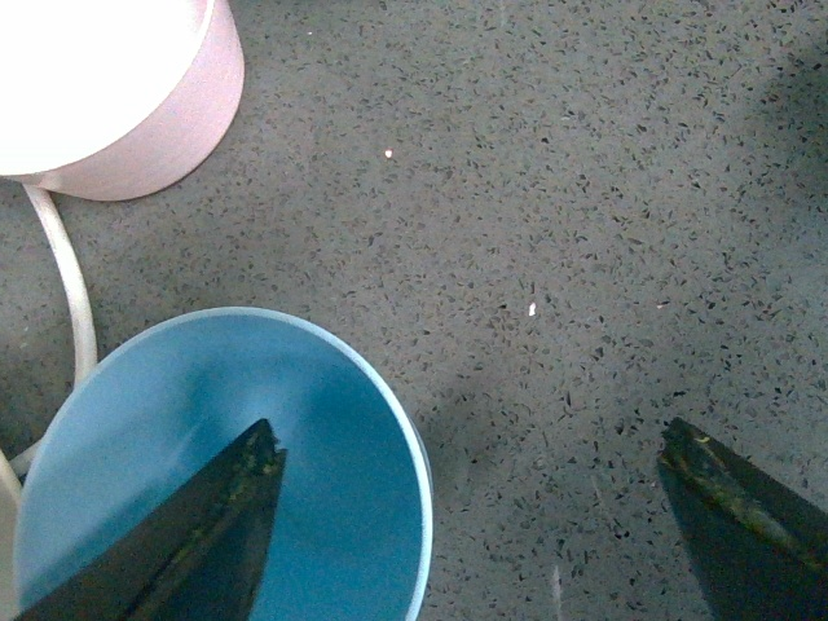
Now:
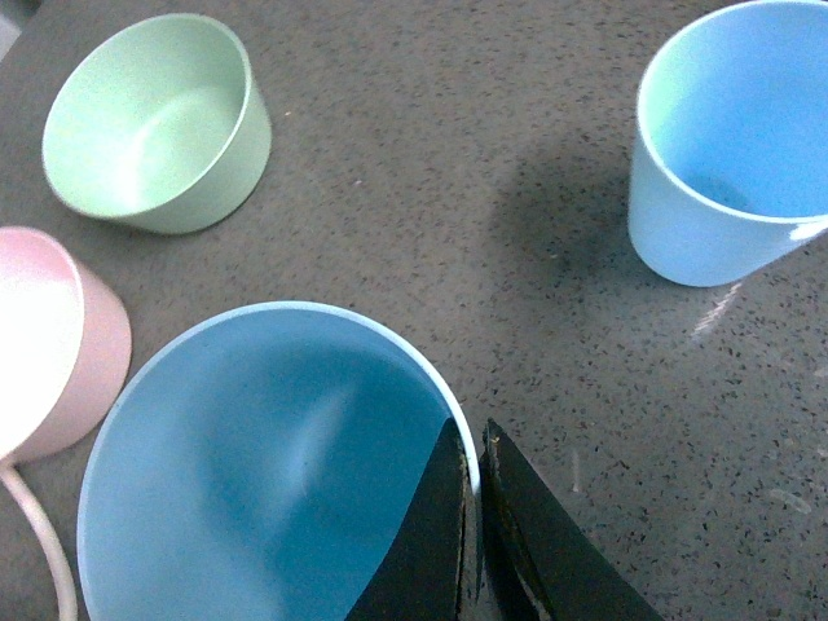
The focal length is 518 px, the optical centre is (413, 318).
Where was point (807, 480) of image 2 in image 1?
out of view
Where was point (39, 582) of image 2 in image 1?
[55, 349]
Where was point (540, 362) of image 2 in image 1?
[786, 288]
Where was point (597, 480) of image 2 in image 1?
[824, 459]
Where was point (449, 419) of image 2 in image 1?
on the gripper
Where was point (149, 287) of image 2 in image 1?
[278, 40]
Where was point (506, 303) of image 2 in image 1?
[761, 200]
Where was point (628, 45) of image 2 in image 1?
out of view
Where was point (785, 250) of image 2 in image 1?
out of view
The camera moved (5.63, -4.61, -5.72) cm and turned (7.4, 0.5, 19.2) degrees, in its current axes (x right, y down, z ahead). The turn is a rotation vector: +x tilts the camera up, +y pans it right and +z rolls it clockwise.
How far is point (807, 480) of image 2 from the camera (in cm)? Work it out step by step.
In image 1: out of view, so can't triangulate
Estimated depth ≈ 18.9 cm
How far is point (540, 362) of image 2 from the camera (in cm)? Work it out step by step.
In image 1: (786, 288)
Lens distortion: small
With the camera's turn undone = (786, 288) rotated by (-7.4, -0.5, -19.2) degrees = (755, 236)
Shift in x = 755 - 540 = 215 px
Pixels from centre = 755 - 413 = 342 px
Depth = (focal length * move right - pixels from centre * move ahead) / shift = (518 * 5.63 - 342 * (-5.72)) / 215 = (2916.34 - (-1956.24)) / 215 = 4872.58 / 215 = 22.7 cm
